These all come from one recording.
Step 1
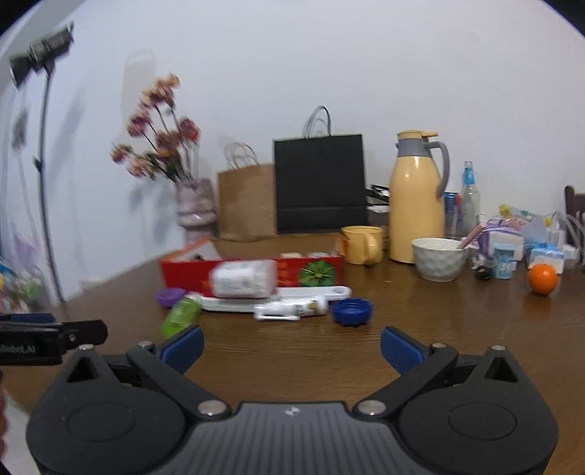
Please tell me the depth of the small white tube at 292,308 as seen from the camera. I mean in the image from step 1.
Approximately 36.6 cm
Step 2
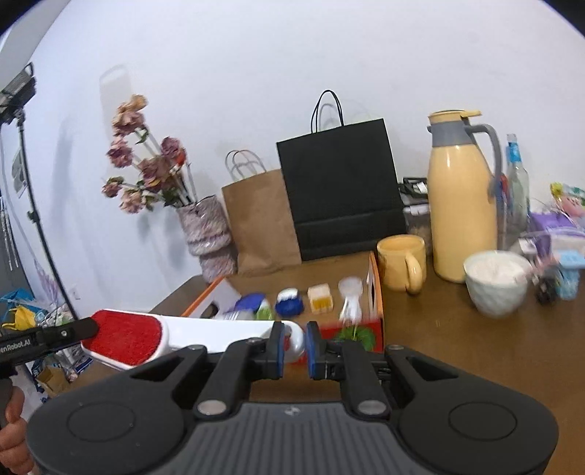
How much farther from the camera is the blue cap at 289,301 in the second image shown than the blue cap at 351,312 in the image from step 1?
16.5 cm
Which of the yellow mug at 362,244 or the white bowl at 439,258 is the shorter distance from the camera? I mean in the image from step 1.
The white bowl
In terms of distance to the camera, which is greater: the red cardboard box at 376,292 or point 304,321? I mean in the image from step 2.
Point 304,321
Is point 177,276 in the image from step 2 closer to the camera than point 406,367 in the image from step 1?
No
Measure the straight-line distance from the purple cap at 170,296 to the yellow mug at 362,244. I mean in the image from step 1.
Approximately 40.9 cm
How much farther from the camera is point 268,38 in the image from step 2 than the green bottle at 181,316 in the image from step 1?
21.4 cm
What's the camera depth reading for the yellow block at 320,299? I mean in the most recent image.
Approximately 47.4 cm
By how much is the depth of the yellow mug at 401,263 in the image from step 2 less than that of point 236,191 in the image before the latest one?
35.0 cm
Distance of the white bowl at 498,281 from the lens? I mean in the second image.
Approximately 30.5 cm
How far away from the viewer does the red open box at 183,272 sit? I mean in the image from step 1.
Approximately 45.4 cm
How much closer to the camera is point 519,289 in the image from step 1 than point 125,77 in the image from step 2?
30.6 cm
